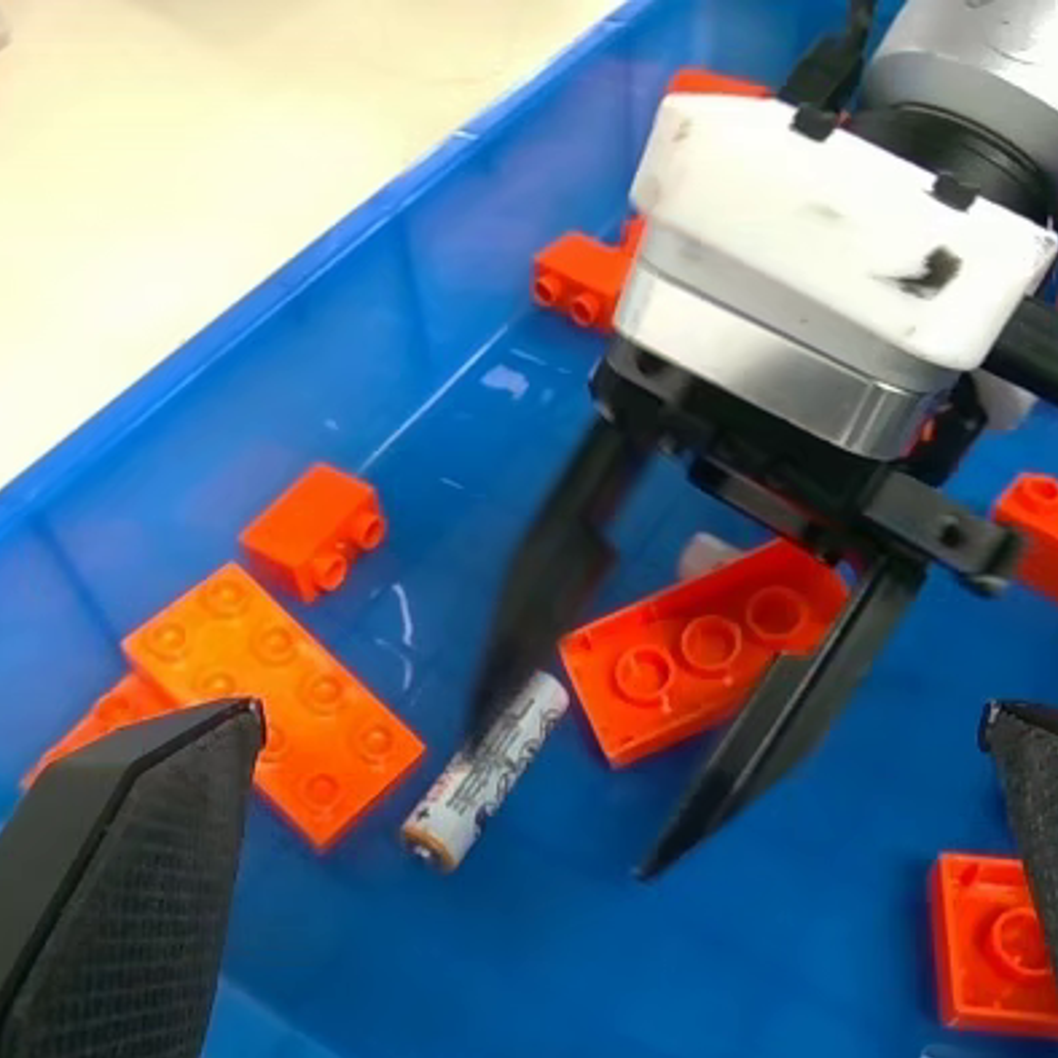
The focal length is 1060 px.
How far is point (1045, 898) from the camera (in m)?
0.092
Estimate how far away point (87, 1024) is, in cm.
6.5
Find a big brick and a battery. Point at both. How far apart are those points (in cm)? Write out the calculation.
Big brick: pixel (707, 637), depth ~ 23.0 cm
Battery: pixel (484, 769), depth ~ 21.2 cm
Offset across the image ~ 5.4 cm
Depth offset = 23.0 - 21.2 = 1.8 cm
Straight-line distance = sqrt(offset across the image**2 + depth offset**2) = sqrt(5.4**2 + 1.8**2) = 5.7 cm
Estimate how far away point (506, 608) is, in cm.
20.4
